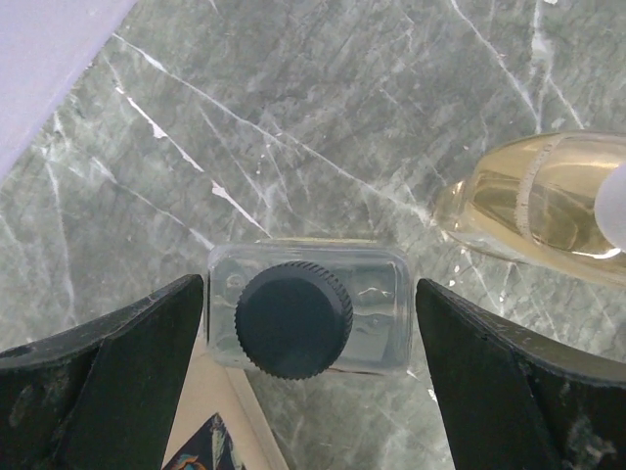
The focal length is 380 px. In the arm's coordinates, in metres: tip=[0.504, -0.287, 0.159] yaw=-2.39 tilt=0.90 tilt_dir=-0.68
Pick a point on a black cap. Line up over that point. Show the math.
Black cap: at (294, 308)
Spot straight below the gripper: (315, 285)
Error right in the image ≈ 0.001 m
Error up in the image ≈ -0.004 m
Image right, in the arm's axes = (cos(yaw), sin(yaw)) = (cos(-2.39), sin(-2.39)) = (-0.731, -0.683)
Image up, in the arm's axes = (-sin(yaw), cos(yaw)) = (0.683, -0.731)
Move = error right × image right + error up × image up = 0.001 × (-0.731, -0.683) + (-0.004) × (0.683, -0.731) = (-0.003, 0.002) m
Target = tip + move = (0.504, -0.287) + (-0.003, 0.002) = (0.501, -0.285) m
Distance to move = √((-0.003)² + 0.002²) = 0.004 m
Already lined up (within 0.02 m)? 0.004 < 0.02, so yes
